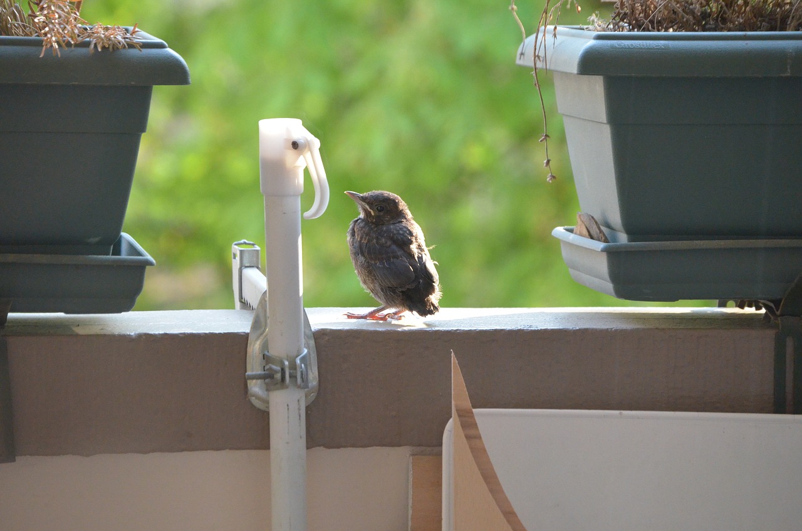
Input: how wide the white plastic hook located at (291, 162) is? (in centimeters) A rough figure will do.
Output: 5 centimeters.
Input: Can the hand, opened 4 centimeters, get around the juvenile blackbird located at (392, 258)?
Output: No.
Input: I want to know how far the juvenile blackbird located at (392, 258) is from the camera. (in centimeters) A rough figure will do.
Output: 104 centimeters.
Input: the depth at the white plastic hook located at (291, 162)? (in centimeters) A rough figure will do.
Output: 93 centimeters.
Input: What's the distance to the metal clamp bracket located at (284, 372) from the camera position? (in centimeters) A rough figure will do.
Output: 95 centimeters.
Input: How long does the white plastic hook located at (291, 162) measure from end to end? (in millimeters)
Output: 81 millimeters.
